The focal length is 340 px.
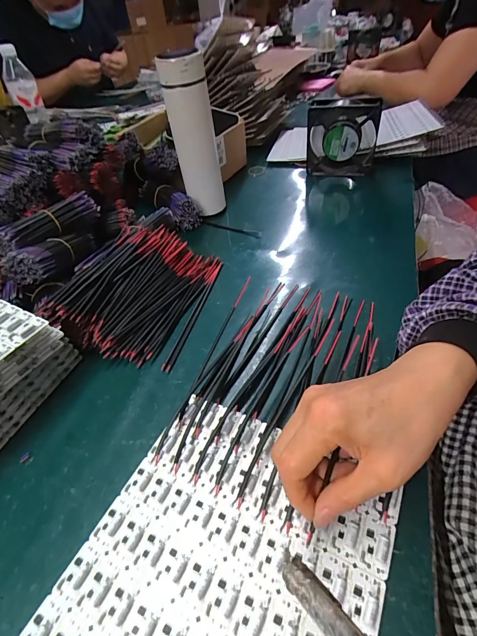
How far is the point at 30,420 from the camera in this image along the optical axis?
339mm

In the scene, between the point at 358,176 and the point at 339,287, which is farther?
the point at 358,176

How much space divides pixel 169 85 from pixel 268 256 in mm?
259

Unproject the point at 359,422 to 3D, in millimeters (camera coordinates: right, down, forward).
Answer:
(72, 62, 203)

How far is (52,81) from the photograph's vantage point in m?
1.22

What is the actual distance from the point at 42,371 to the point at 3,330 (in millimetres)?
61

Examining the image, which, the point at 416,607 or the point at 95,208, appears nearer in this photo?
the point at 416,607

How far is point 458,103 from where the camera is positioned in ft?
2.86

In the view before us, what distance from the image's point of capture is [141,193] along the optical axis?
0.62 metres

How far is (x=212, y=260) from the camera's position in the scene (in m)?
0.49

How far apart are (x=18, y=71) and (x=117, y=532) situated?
3.172 ft

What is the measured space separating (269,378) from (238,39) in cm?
76.6

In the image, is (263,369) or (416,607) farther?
(263,369)

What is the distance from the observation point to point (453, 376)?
22.3 cm

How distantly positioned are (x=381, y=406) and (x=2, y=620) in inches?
11.16

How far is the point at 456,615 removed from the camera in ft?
0.83

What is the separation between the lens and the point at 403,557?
0.747 feet

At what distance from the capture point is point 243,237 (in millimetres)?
532

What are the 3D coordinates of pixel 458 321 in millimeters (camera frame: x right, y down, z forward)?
(170, 3, 264)

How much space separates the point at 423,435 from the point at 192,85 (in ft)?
1.59

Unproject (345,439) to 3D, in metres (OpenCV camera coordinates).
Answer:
(0.064, 0.073, 0.206)

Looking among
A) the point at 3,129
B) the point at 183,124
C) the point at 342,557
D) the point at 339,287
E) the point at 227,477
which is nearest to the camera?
the point at 342,557

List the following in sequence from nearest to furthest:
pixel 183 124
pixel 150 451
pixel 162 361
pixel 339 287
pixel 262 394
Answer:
pixel 150 451
pixel 262 394
pixel 162 361
pixel 339 287
pixel 183 124
